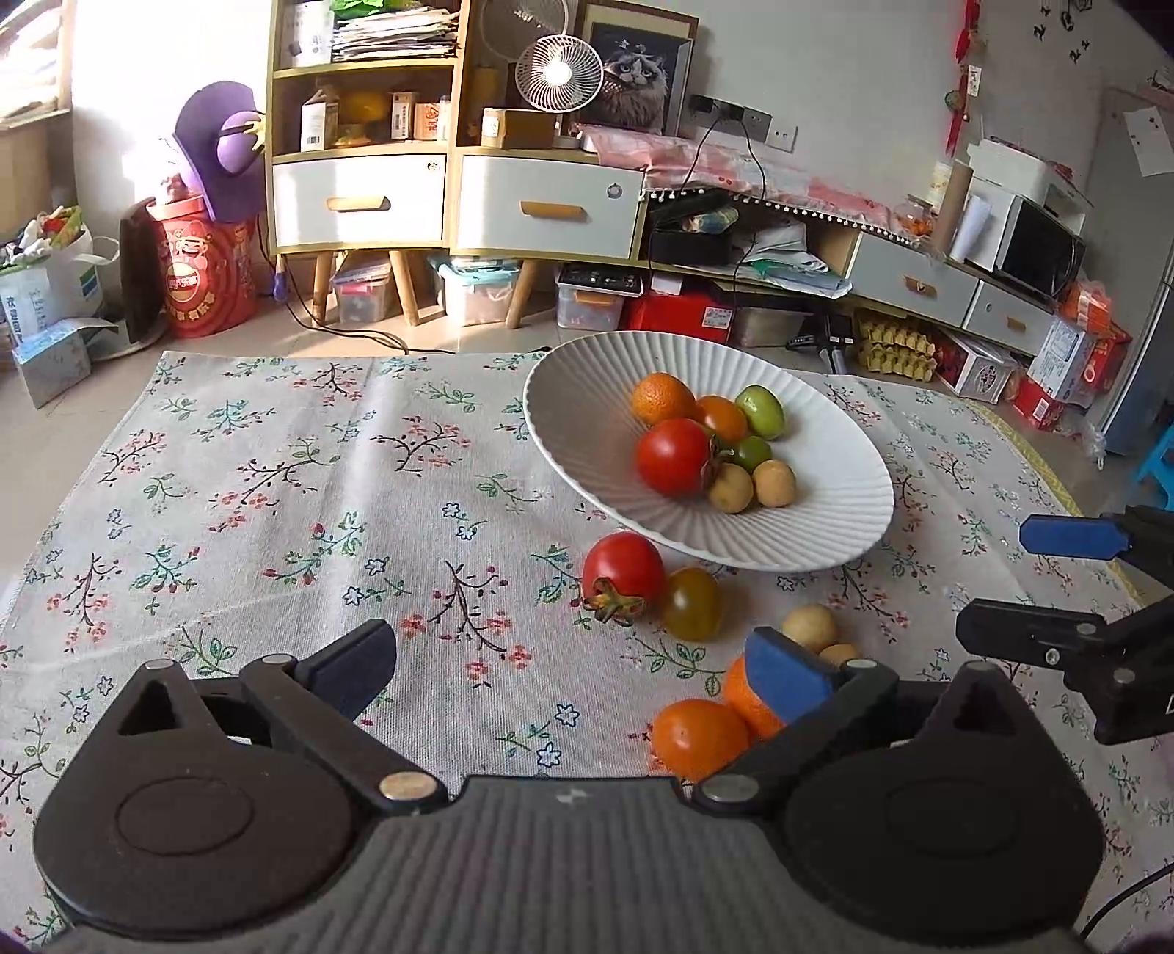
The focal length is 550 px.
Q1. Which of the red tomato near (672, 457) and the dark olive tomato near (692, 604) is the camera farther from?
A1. The red tomato

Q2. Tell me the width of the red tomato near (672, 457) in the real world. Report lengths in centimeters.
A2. 3.8cm

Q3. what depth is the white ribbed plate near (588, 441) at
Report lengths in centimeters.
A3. 27.6cm

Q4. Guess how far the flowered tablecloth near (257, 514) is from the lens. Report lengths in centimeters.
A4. 23.8cm

